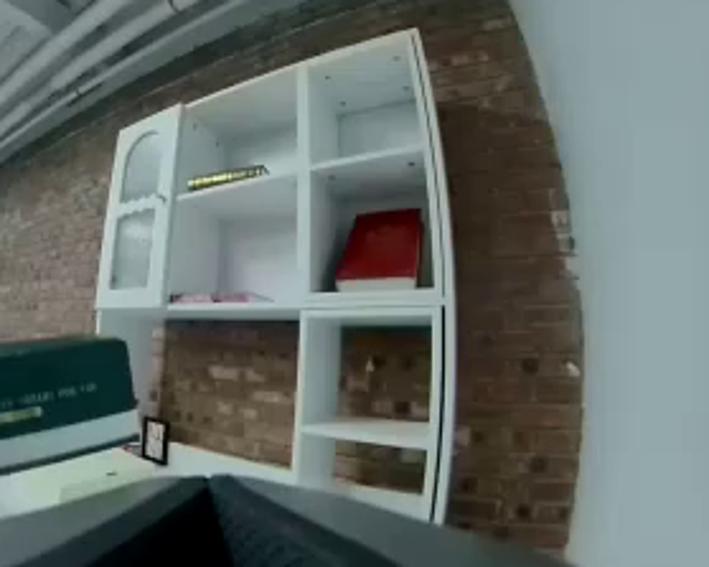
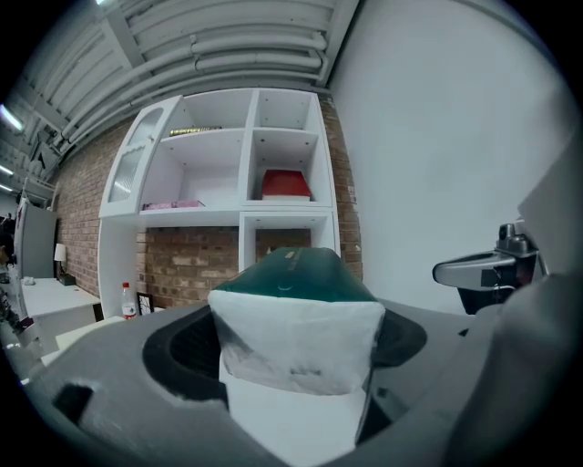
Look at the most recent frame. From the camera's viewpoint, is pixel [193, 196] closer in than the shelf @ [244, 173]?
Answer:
no
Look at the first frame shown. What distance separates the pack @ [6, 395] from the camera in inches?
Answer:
~5.6 inches
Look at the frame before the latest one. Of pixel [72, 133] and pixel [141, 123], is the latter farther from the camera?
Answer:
no
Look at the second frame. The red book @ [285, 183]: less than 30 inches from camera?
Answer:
yes
